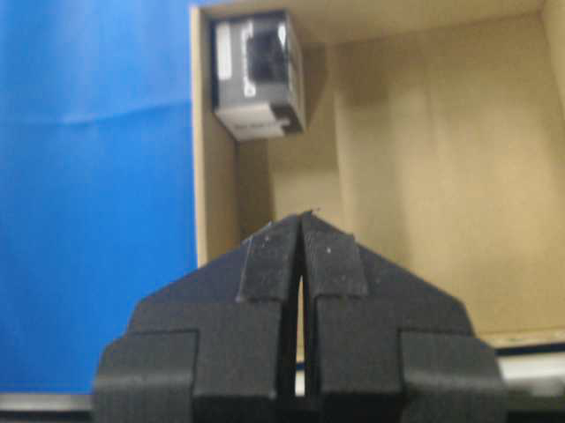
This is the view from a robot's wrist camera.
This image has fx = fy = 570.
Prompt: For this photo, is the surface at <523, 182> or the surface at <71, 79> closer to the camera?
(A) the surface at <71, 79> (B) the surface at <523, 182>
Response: B

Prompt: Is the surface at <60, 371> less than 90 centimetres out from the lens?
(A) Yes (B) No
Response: A

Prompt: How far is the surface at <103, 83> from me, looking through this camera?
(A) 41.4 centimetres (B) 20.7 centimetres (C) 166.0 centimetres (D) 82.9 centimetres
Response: A

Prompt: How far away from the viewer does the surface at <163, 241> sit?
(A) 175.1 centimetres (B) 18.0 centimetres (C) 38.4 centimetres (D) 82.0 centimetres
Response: C

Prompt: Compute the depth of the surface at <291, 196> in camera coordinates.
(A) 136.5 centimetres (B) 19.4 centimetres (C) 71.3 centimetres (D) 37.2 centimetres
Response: D

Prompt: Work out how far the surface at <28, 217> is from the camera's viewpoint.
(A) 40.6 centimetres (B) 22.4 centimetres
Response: A

